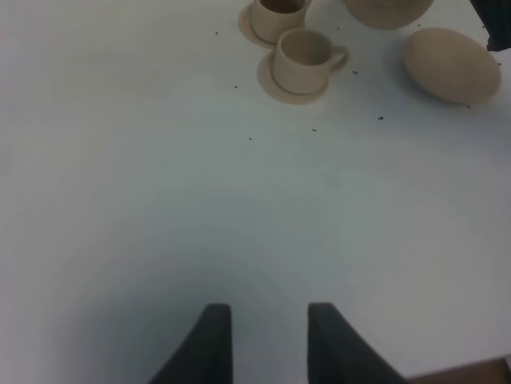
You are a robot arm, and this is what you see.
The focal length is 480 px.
Prompt: In the image from the wrist camera, what shift lines the gripper up on the wide empty saucer at (451, 65)?
Response: 19.1 cm right, 0.3 cm up

Prompt: How much more must the gripper move forward for its fingers to be level with the wide empty saucer at (451, 65)?
Response: roughly 39.9 cm

